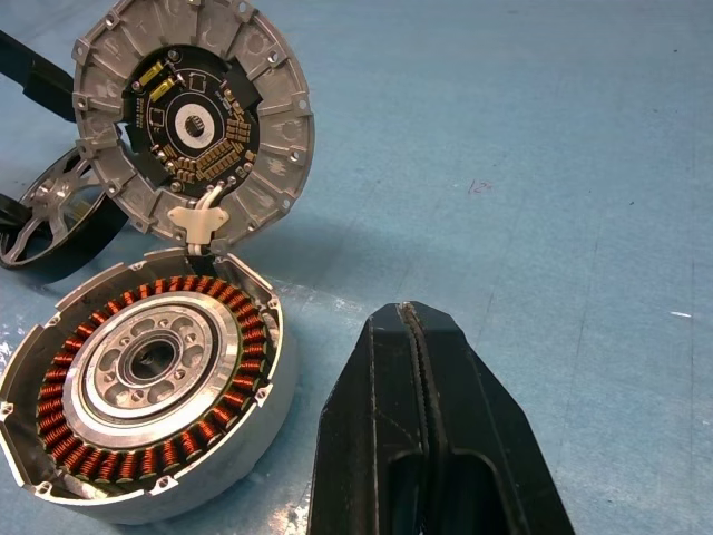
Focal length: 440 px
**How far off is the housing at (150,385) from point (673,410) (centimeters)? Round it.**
17 cm.

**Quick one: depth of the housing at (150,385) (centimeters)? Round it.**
14 cm.

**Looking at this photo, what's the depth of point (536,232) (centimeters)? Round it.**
20 cm.

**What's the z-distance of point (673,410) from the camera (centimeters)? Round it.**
15 cm.

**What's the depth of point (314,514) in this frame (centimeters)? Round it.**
6 cm.

